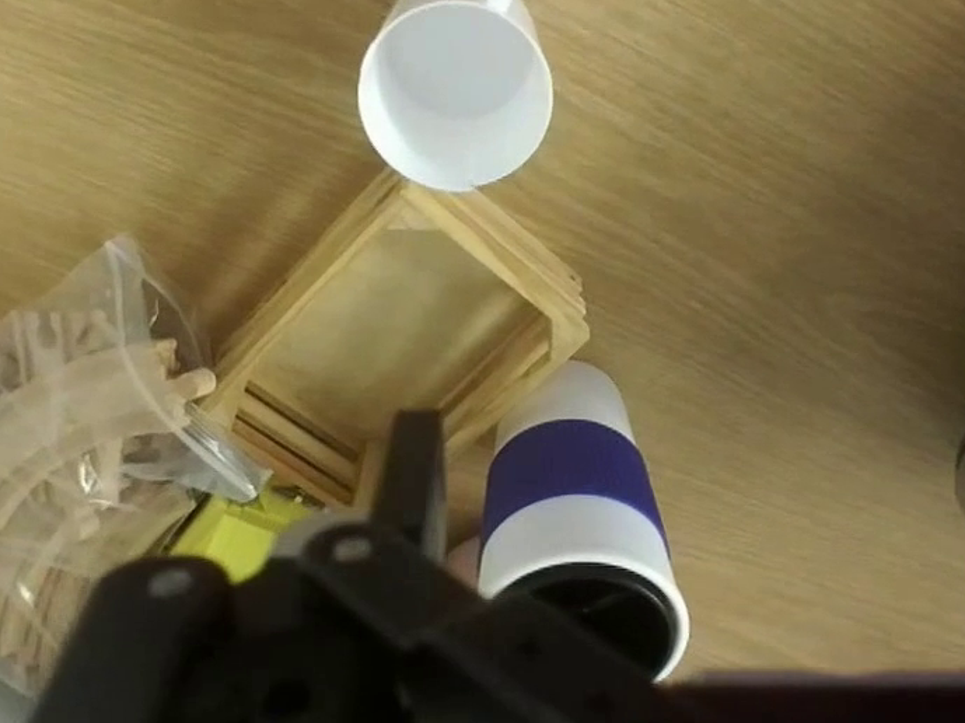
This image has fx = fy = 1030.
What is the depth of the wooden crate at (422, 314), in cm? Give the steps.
Actual size ≈ 17.4 cm
Edges: (281, 475), (515, 222)
Apparent size = √((515 - 281)² + (475 - 222)²) = 345 px
Distance = focal length · actual size / apparent size = 1030 · 17.4 / 345 = 51.9 cm
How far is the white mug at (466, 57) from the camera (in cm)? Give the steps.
Actual size ≈ 6.6 cm
Edges: (362, 67), (541, 51)
Apparent size = √((541 - 362)² + (67 - 51)²) = 180 px
Distance = focal length · actual size / apparent size = 1030 · 6.6 / 180 = 37.8 cm
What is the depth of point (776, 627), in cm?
64.2
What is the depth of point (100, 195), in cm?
48.7
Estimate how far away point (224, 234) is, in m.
0.50
